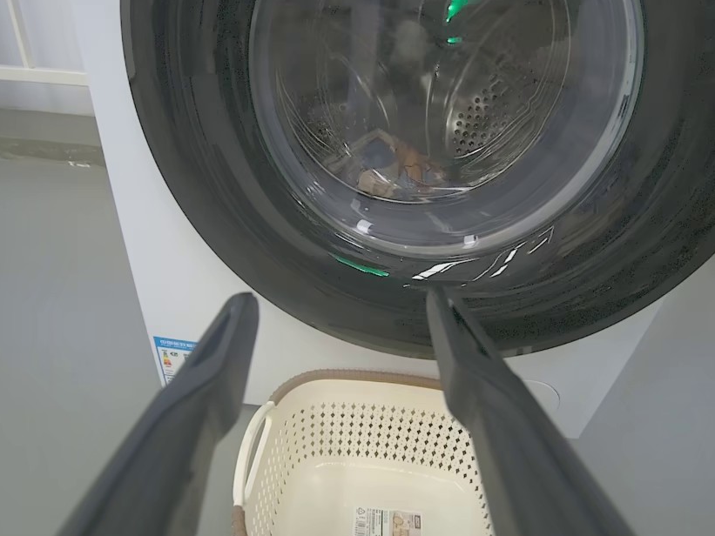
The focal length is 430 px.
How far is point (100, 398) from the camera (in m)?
0.569
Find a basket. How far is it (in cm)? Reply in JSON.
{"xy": [358, 479], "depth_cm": 50.2}
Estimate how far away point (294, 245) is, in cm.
39.7
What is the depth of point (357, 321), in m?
0.421
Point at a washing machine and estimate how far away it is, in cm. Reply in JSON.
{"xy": [474, 107], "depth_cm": 36.1}
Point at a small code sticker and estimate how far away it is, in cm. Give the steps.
Position in the image: (393, 525)
Opposite edges: (354, 527), (421, 527)
Size in pixels = 421 − 354 = 67 px
Real size ≈ 7.4 cm
Distance from the camera = focal length × real size ÷ size in pixels = 430 × 7.4 ÷ 67 = 47.5 cm
